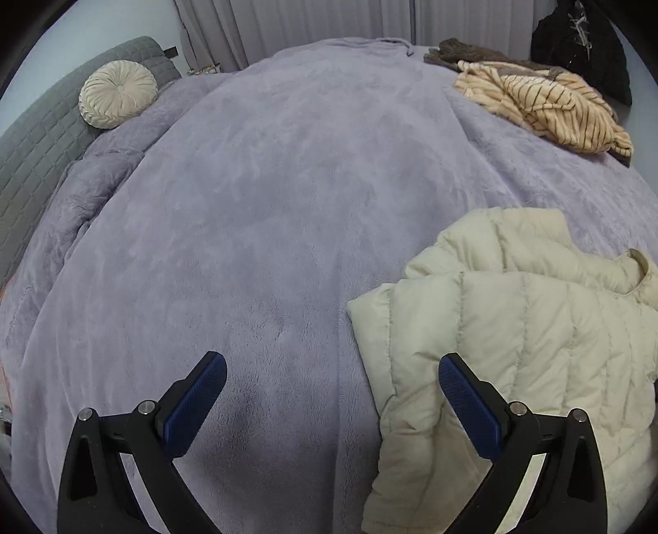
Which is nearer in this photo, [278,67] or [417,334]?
[417,334]

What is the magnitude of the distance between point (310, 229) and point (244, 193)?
3.80 inches

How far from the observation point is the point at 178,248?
0.222 m

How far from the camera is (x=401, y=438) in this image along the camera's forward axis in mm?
103

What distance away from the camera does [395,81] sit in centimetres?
38.8

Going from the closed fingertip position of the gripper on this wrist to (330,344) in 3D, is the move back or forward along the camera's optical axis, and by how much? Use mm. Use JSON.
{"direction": "forward", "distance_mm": 31}

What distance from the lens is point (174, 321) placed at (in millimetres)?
179

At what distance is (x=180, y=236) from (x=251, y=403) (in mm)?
185

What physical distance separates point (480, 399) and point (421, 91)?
1.577 feet

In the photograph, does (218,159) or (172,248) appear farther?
(218,159)

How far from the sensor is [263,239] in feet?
0.688

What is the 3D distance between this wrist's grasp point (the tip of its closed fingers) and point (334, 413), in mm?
46

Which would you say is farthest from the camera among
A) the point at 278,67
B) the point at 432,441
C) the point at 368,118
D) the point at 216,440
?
the point at 278,67

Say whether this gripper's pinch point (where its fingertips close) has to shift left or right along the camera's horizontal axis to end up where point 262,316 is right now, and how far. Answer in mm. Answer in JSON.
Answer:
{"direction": "left", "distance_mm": 49}

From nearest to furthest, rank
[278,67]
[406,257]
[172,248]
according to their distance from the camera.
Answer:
[406,257] → [172,248] → [278,67]

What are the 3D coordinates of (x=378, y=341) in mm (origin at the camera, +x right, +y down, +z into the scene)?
(25, 33, 131)

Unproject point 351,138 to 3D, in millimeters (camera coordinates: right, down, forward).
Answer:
(24, -171, 270)

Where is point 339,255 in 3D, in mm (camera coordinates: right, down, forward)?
(6, -19, 193)

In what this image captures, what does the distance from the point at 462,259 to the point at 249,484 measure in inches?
7.72

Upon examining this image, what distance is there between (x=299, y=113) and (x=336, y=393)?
367mm

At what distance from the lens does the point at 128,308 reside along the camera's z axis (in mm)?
194

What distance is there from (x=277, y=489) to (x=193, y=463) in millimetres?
63

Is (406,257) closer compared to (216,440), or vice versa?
(216,440)

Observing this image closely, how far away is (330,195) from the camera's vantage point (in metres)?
0.225

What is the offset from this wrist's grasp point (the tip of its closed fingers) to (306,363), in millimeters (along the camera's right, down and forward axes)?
(-16, 18, 26)

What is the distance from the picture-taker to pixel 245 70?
59.2cm

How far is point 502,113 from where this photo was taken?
1.091 feet
